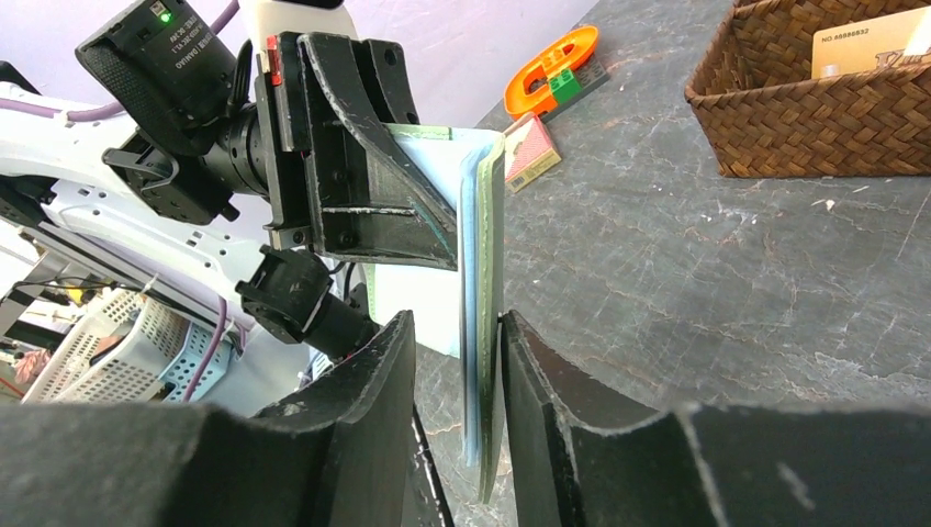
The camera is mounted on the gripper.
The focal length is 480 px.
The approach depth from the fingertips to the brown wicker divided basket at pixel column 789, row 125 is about 16.8 cm.
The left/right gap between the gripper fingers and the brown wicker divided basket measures 20.3 cm to the right.
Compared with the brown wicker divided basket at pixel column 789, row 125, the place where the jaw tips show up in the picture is lower.
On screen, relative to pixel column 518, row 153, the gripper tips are lower.
